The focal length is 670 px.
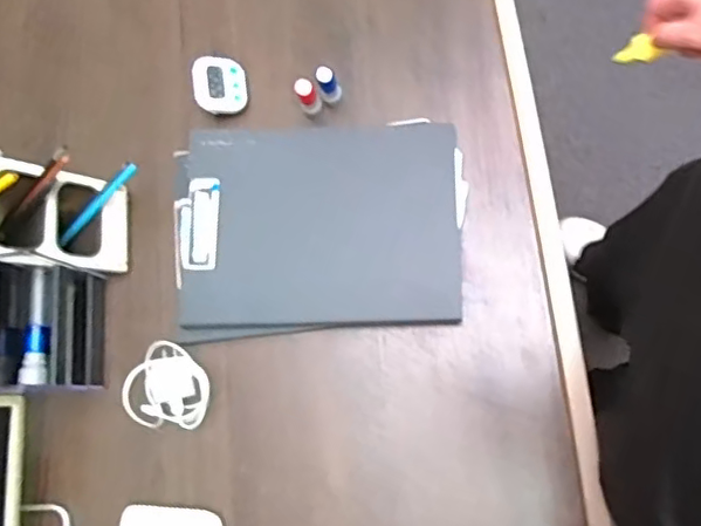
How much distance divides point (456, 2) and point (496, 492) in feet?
1.948

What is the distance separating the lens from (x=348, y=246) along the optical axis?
76.8cm

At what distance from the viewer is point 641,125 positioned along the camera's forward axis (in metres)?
1.516

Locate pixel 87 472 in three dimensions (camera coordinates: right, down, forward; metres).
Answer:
(-0.290, 0.231, 0.770)

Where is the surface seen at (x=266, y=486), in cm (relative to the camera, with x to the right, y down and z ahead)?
(-9.2, 24.7, 75.6)

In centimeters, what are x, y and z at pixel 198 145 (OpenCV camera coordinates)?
(-18.2, -14.1, 81.9)

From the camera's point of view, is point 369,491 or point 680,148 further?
point 680,148

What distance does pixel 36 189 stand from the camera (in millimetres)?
733

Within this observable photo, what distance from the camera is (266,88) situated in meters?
0.840

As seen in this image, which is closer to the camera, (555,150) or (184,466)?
(184,466)

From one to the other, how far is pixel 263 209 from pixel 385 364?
228 mm

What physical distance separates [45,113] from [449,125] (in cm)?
52.1

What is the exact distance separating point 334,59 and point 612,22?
100.0 cm

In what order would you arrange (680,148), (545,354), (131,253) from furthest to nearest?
(680,148) > (131,253) > (545,354)

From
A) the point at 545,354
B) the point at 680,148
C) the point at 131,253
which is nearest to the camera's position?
the point at 545,354

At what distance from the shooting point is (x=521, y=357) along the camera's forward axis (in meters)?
0.736

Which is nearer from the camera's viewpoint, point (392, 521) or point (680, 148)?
point (392, 521)

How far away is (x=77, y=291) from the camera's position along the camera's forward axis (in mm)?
834

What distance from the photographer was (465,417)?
29.07 inches

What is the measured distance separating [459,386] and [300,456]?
194 mm

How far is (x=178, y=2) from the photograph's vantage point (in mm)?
873

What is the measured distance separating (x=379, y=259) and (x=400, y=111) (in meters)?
0.195

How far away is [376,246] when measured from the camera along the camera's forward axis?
0.766m
